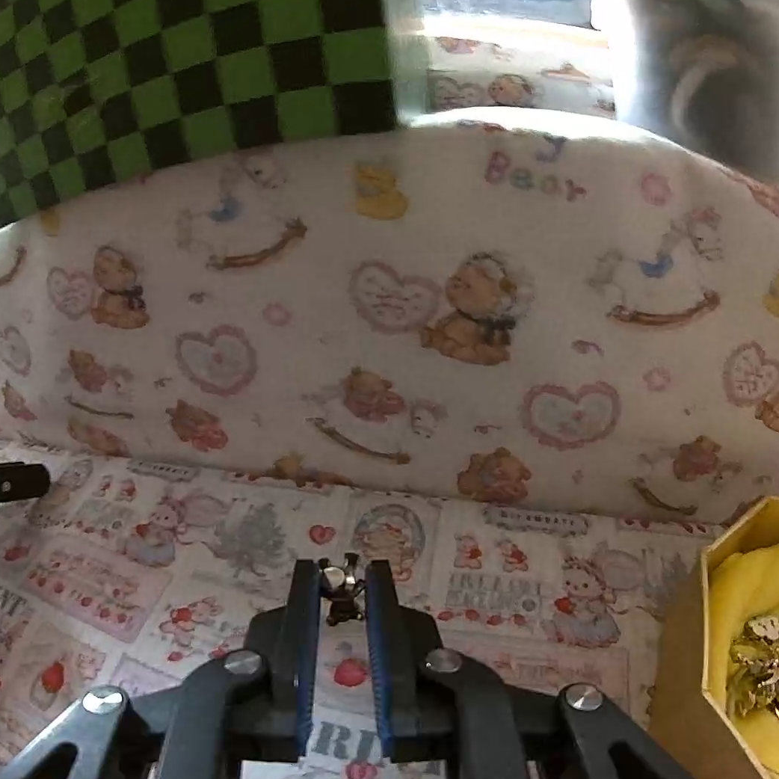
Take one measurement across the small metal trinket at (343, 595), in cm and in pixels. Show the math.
Physical span ≈ 1.7 cm
Edge pixels: (338, 565), (348, 621)
Span in pixels = √((348 − 338)² + (621 − 565)²) = 57 px
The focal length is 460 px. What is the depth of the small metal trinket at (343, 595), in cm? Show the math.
Depth = focal length × physical span ÷ span in pixels = 460 × 1.7 ÷ 57 = 13.7 cm
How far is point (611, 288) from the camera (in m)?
0.11
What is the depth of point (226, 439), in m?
0.20
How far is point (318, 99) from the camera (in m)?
0.08
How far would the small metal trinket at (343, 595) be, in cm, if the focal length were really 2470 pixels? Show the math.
Depth = focal length × physical span ÷ span in pixels = 2470 × 1.7 ÷ 57 = 73.7 cm
